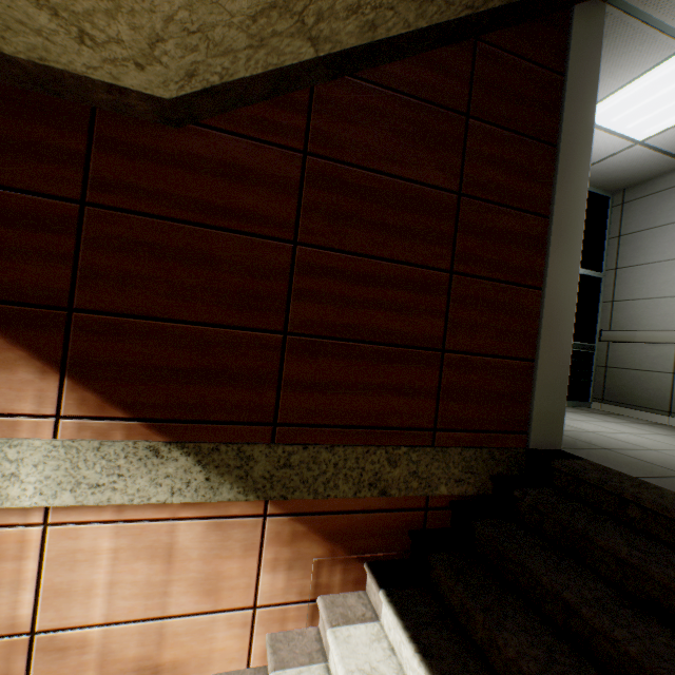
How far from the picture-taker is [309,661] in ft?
5.65

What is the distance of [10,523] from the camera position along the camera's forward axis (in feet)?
5.00

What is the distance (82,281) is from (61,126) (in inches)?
27.9

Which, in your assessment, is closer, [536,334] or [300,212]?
[300,212]

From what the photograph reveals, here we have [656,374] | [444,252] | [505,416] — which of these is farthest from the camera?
[656,374]

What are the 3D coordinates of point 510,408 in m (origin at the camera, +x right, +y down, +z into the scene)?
(1.18, 0.48, 2.29)

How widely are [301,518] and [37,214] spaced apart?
1989mm

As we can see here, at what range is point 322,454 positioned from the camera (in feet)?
6.23

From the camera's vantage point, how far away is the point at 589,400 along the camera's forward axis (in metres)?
5.14

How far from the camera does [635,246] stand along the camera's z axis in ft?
15.7

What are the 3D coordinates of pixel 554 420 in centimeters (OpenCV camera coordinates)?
(152, 58, 237)

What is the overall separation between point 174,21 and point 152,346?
1.29 m

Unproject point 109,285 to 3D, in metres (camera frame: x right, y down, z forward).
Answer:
(-1.09, -0.25, 1.61)

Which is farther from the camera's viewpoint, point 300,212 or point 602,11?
point 602,11

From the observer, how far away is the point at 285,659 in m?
1.72

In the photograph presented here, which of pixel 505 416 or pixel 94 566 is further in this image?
pixel 505 416

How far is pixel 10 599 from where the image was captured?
153 cm

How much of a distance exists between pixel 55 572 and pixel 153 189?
1.87 m

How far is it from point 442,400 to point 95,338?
6.35 ft

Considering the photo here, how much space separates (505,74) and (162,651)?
392cm

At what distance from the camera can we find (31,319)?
1530 millimetres

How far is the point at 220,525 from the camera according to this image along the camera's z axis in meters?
1.78

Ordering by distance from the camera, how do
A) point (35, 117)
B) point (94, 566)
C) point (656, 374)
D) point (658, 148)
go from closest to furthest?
point (35, 117), point (94, 566), point (658, 148), point (656, 374)
